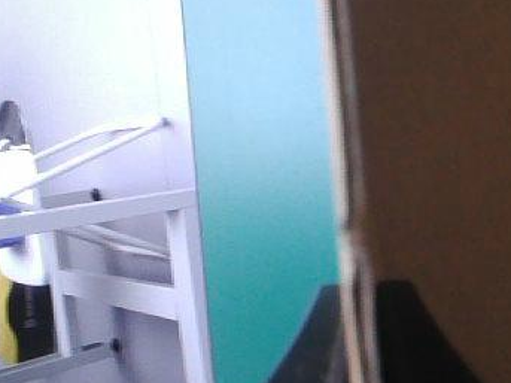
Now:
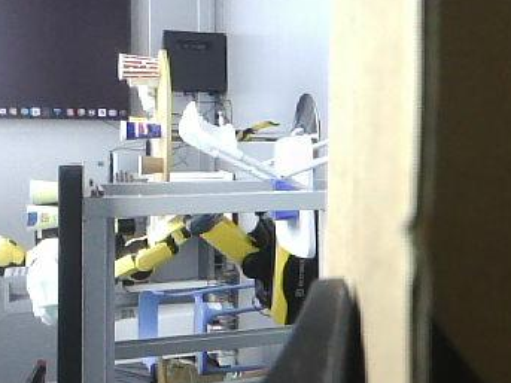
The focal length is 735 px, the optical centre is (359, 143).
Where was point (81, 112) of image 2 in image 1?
out of view
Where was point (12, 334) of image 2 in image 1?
out of view
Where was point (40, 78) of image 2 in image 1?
out of view
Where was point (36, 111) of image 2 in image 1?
out of view
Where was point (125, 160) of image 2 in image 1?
out of view
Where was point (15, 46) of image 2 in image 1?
out of view
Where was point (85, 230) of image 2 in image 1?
out of view
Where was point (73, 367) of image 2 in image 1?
out of view
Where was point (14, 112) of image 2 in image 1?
out of view
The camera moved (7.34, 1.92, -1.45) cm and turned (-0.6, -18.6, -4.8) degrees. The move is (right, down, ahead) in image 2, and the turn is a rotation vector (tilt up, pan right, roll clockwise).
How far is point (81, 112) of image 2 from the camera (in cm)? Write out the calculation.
Same point in image 1: out of view, so can't triangulate
Estimated depth ≈ 408.5 cm
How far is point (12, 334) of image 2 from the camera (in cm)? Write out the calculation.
Same point in image 1: out of view, so can't triangulate
Estimated depth ≈ 393.3 cm
